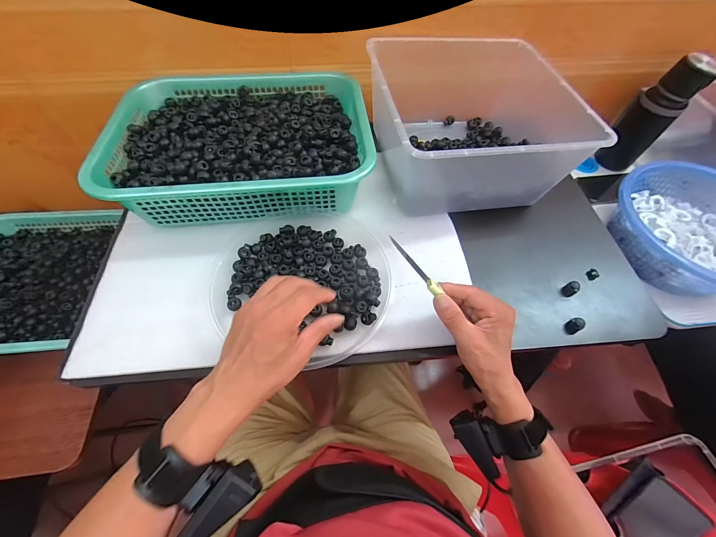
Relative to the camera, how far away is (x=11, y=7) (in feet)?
1.505

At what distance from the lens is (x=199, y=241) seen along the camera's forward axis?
0.481 metres

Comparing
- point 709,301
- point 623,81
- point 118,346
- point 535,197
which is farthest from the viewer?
point 623,81

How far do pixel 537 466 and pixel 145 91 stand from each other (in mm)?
760

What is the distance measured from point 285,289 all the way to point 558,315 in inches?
14.90

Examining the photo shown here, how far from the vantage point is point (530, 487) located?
31.6 centimetres

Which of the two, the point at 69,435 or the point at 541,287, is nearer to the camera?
the point at 541,287

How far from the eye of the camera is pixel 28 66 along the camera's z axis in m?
0.533

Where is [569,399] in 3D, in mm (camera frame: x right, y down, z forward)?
(811, 503, 1165)

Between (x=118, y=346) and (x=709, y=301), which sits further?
(x=709, y=301)

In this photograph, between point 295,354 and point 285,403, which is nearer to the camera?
point 295,354

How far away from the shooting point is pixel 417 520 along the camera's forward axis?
27.8 cm

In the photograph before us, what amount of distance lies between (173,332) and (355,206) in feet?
1.076

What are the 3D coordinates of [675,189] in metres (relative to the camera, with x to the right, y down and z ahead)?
(0.644, -0.160, 0.616)

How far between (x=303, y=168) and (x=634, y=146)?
28.61 inches

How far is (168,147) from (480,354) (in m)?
0.524

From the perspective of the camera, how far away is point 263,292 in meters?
0.300

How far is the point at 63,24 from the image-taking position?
493mm

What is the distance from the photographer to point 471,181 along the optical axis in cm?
44.3

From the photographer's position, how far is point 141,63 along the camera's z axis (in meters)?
0.570

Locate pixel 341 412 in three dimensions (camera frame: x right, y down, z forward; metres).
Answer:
(-0.031, 0.271, 0.573)

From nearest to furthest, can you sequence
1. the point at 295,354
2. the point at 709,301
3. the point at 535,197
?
the point at 295,354
the point at 535,197
the point at 709,301

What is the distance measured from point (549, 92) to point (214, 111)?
55.9 centimetres
